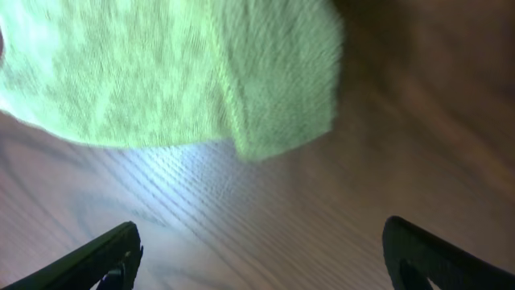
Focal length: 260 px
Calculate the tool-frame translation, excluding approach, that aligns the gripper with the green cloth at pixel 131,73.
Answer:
Shift 0.085 m to the left and 0.041 m up.
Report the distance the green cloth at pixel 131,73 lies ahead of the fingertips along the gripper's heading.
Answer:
Still 0.108 m.
